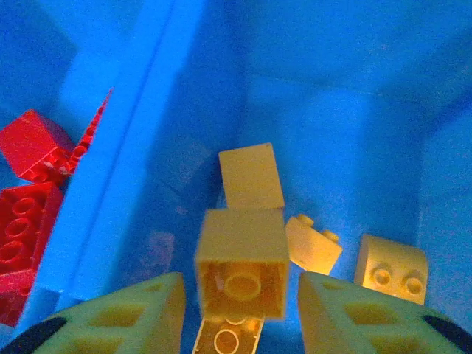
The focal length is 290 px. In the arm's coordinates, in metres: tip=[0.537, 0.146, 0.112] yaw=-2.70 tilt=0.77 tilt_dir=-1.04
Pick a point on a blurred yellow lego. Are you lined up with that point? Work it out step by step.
Blurred yellow lego: pixel (242, 262)
Where the gripper would land, going straight down: (241, 287)
Error right in the picture ≈ 0.000 m
Error up in the picture ≈ 0.008 m
Picture right, in the arm's axes = (cos(yaw), sin(yaw)) = (cos(-2.70), sin(-2.70)) = (-0.904, -0.427)
Picture up, in the arm's axes = (-sin(yaw), cos(yaw)) = (0.427, -0.904)
Move = error right × picture right + error up × picture up = 0.000 × (-0.904, -0.427) + 0.008 × (0.427, -0.904) = (0.003, -0.007) m
New position = tip + move = (0.537, 0.146) + (0.003, -0.007) = (0.540, 0.139) m
Distance to move = √(0.003² + (-0.007)²) = 0.008 m
Lined up (within 0.02 m)? 0.008 < 0.02, so yes
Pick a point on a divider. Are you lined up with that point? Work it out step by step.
Divider: pixel (125, 184)
Where the gripper would land, going straight down: (241, 287)
Error right in the picture ≈ -0.033 m
Error up in the picture ≈ 0.030 m
Picture right, in the arm's axes = (cos(yaw), sin(yaw)) = (cos(-2.70), sin(-2.70)) = (-0.904, -0.427)
Picture up, in the arm's axes = (-sin(yaw), cos(yaw)) = (0.427, -0.904)
Move = error right × picture right + error up × picture up = -0.033 × (-0.904, -0.427) + 0.030 × (0.427, -0.904) = (0.043, -0.013) m
New position = tip + move = (0.537, 0.146) + (0.043, -0.013) = (0.580, 0.133) m
Distance to move = √(0.043² + (-0.013)²) = 0.045 m
Lined up (within 0.02 m)? 0.045 ≥ 0.02, so no
